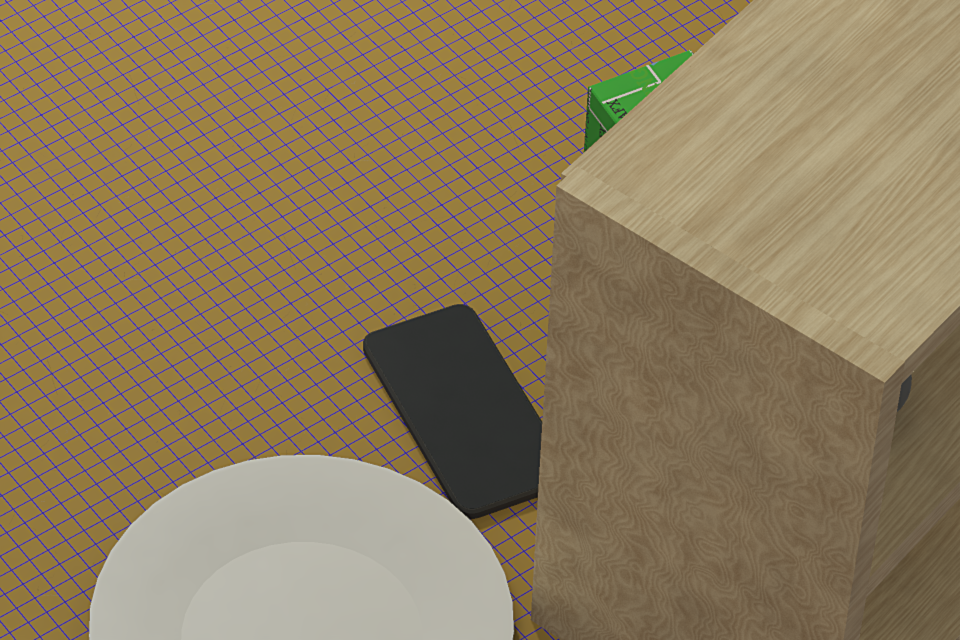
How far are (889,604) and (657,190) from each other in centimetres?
35.8

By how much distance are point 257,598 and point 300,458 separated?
8.9cm

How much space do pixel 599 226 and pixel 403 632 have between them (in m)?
0.34

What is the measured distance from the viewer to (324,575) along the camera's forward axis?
2.14 metres

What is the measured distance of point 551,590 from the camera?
2.10 metres

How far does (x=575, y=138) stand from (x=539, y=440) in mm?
245

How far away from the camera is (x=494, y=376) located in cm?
223.1

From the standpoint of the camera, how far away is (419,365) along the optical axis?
7.333 ft

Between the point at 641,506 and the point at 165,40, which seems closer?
the point at 641,506

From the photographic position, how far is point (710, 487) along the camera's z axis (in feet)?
6.36

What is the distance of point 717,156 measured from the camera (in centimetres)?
188.5

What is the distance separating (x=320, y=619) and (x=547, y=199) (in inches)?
13.44

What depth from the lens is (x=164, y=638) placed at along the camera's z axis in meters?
2.10

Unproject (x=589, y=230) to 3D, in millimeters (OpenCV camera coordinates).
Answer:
(52, -43, 1873)

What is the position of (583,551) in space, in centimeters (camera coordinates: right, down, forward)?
(5.4, 12.1, 205.1)

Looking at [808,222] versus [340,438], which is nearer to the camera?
[808,222]

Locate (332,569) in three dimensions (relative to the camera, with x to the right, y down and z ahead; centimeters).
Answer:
(-8.1, 13.6, 214.2)

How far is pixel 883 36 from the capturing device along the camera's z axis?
1.94 m

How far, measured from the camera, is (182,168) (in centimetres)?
234.3

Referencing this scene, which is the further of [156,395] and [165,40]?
[165,40]

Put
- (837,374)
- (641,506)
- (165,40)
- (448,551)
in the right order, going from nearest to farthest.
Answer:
1. (837,374)
2. (641,506)
3. (448,551)
4. (165,40)

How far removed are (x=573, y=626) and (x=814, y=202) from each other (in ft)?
1.12

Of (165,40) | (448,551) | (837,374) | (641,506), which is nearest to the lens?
(837,374)
